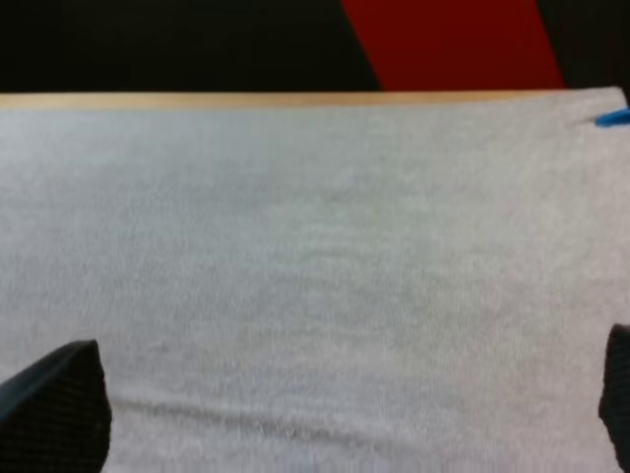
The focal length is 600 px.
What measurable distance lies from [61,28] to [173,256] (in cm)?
77.6

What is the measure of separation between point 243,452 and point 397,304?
167 mm

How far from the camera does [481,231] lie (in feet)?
1.760

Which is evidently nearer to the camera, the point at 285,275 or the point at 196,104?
the point at 285,275

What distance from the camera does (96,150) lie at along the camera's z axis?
0.756 m

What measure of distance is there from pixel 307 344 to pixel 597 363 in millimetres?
206

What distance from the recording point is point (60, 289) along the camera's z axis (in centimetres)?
55.6

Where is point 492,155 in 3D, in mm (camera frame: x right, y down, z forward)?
(177, -94, 625)

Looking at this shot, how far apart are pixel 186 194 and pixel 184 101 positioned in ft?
0.746

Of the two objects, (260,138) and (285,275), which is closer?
(285,275)

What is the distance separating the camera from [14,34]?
46.65 inches

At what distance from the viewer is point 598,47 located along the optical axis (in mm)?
815

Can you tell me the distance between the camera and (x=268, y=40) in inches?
38.68

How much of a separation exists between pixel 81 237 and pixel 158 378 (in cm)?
22.6

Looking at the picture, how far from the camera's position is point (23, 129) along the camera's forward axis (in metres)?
0.831

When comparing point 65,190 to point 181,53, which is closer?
point 65,190

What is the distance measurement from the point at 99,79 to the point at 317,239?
0.822m

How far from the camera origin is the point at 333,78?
98.6cm

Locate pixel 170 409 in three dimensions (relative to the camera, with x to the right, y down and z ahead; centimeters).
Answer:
(-10.9, 11.8, 43.4)

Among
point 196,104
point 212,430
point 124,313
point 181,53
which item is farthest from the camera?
point 181,53

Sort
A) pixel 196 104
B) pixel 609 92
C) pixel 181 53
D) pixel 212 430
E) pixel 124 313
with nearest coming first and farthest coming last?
pixel 212 430, pixel 124 313, pixel 609 92, pixel 196 104, pixel 181 53

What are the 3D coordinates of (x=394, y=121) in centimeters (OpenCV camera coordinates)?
(8.5, -14.6, 70.5)

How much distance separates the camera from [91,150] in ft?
2.486
